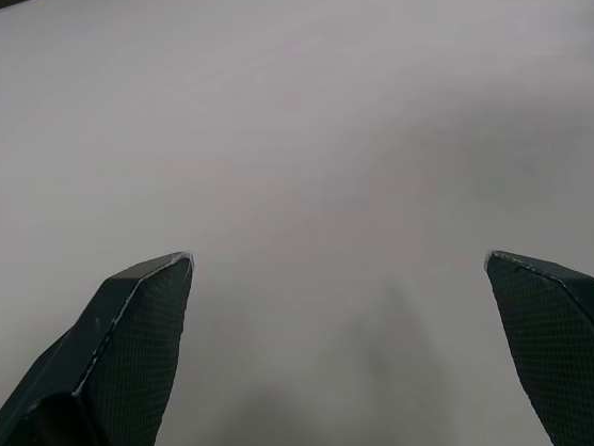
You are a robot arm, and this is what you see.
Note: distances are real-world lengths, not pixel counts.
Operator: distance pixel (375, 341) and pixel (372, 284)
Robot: 20 millimeters
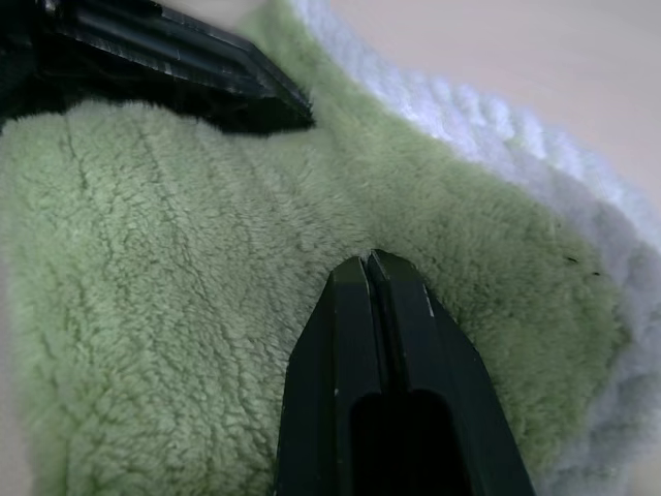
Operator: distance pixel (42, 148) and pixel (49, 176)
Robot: 9 millimeters
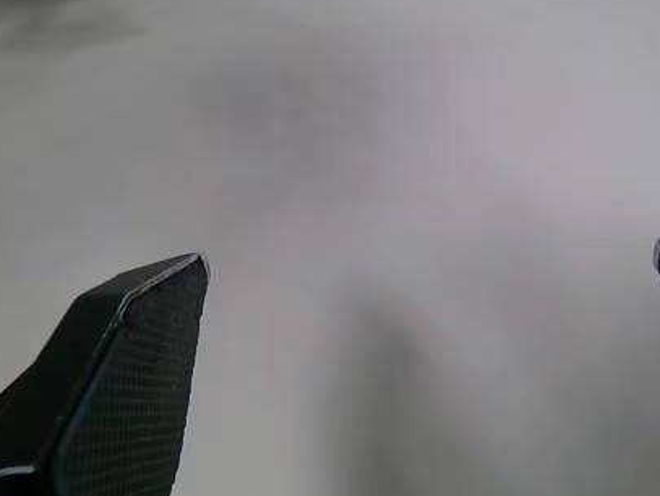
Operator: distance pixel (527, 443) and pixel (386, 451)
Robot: 30 millimeters
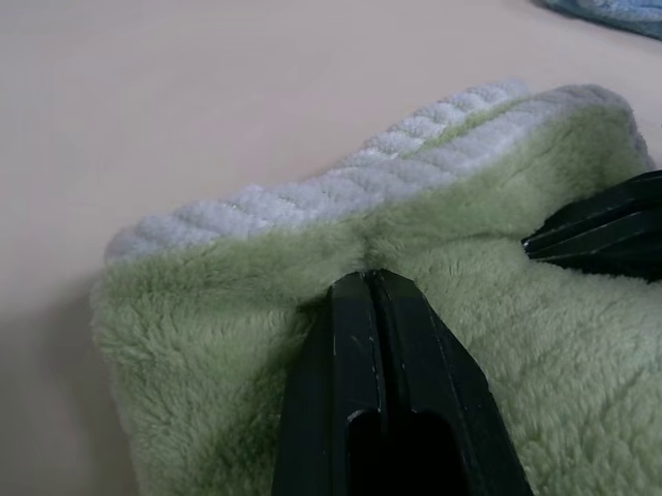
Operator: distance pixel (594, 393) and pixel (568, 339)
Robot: 14 millimeters
